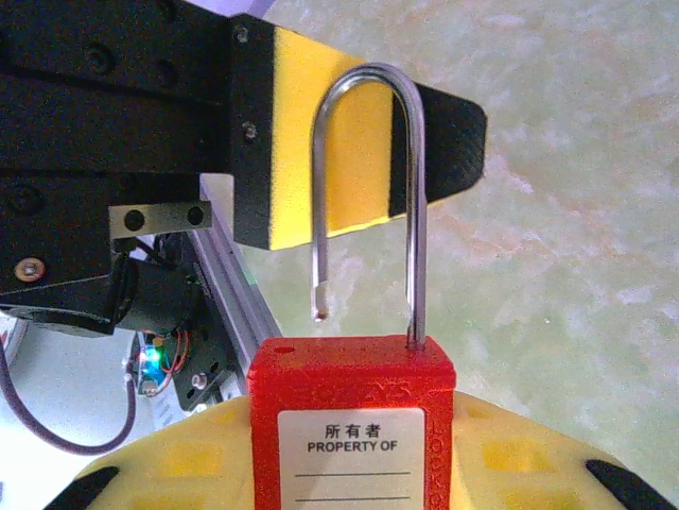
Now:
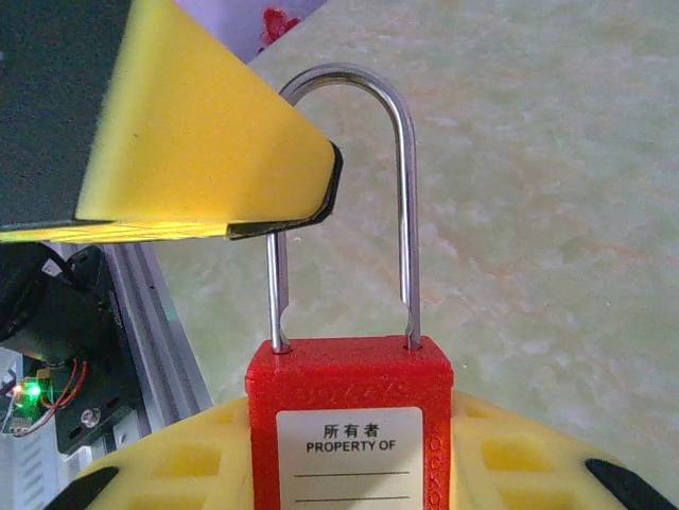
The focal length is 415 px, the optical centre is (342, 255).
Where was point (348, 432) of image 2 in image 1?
moved
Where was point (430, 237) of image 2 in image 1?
[498, 172]
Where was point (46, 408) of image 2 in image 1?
[165, 372]
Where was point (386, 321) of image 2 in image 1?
[454, 276]
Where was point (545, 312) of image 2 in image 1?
[646, 253]
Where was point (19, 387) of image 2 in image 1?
[143, 354]
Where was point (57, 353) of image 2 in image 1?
[163, 326]
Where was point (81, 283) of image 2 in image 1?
[166, 262]
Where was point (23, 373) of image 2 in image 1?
[144, 341]
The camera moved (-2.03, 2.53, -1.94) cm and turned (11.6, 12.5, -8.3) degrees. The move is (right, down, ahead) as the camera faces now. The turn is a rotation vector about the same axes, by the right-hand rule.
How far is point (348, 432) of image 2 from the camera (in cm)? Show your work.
Same point in image 1: it moved, so can't triangulate
Depth ≈ 7.5 cm
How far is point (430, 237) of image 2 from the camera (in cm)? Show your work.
Same point in image 1: (498, 172)
Lens distortion: small
Corrected for the turn = (498, 172) rotated by (-11.6, -12.5, 8.3) degrees = (403, 275)
Disparity in y = 275 - 237 = 38 px
Pixels from centre = 275 - 255 = 20 px
Depth = (focal length · move down - pixels from centre · move ahead) / disparity = (415 · 2.53 - 20 · (-1.94)) / 38 = (1049.95 - (-38.8)) / 38 = 1088.75 / 38 = 28.7 cm
